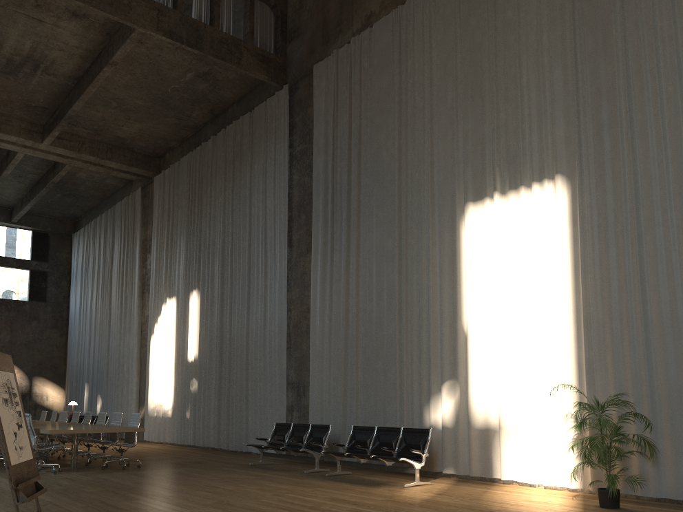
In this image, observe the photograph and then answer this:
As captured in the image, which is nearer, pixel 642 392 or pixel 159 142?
pixel 642 392

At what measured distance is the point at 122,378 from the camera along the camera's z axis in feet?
67.1

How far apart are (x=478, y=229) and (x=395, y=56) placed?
412 centimetres

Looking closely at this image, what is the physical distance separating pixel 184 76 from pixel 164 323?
23.5ft

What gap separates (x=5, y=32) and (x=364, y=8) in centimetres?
797

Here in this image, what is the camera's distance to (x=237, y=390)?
1466cm

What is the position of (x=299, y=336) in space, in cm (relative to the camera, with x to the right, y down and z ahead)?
(-94, 177, 1330)

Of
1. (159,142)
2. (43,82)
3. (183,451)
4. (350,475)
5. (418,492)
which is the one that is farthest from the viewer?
(159,142)

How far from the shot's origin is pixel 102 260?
77.4 feet

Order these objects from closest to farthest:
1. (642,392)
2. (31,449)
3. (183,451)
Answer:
(31,449)
(642,392)
(183,451)

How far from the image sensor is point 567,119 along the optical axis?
8.94m

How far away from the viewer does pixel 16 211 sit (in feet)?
82.3

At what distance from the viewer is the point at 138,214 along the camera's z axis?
2124 centimetres

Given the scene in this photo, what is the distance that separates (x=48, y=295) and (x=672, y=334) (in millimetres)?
25561

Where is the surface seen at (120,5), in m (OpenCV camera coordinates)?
(-4.39, -4.93, 12.84)

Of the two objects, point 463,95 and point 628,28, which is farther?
point 463,95

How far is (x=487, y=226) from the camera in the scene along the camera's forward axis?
380 inches

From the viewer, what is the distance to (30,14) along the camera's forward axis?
13608 mm

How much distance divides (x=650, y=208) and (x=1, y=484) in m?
9.76

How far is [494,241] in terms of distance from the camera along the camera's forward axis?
30.9ft

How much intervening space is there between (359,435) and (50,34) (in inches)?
443

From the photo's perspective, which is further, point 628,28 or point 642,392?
point 628,28

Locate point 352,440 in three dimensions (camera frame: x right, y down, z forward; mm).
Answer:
(183, 3131, 10021)
